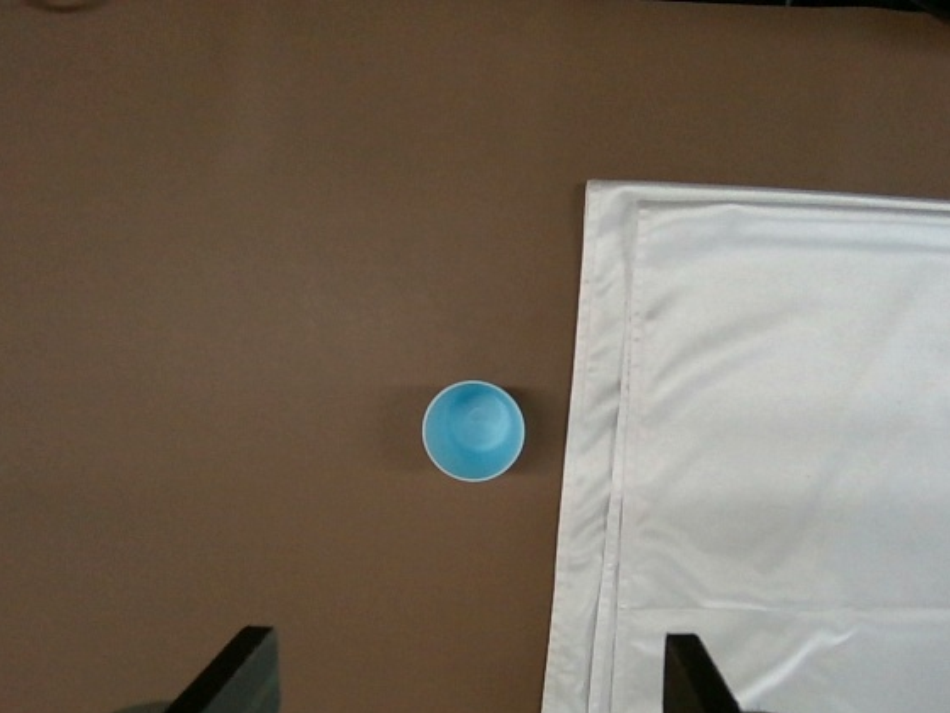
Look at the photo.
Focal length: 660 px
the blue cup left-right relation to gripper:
left
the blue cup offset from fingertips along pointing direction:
41 cm
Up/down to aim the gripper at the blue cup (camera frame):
up
